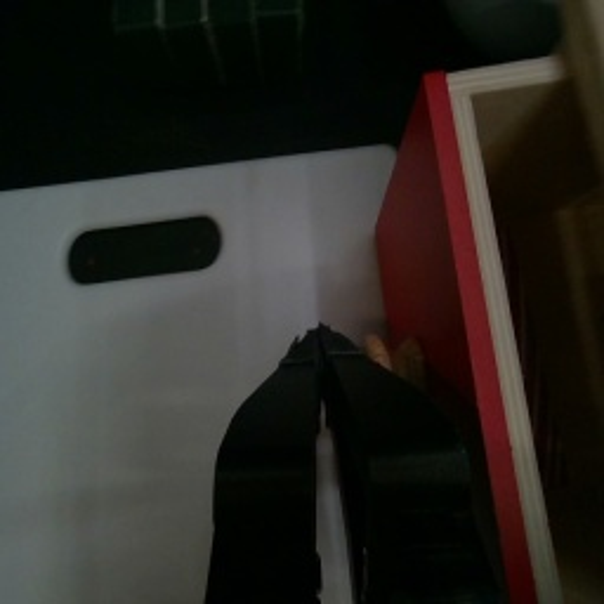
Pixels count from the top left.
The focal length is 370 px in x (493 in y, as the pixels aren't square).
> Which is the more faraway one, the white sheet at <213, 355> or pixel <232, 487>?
the white sheet at <213, 355>
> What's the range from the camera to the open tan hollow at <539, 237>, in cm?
about 18 cm
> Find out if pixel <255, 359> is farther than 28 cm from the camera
no
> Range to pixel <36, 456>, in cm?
about 17 cm
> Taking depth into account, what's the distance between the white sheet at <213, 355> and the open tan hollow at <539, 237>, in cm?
about 17 cm
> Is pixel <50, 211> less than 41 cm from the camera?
yes
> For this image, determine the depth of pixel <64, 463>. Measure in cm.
about 17 cm
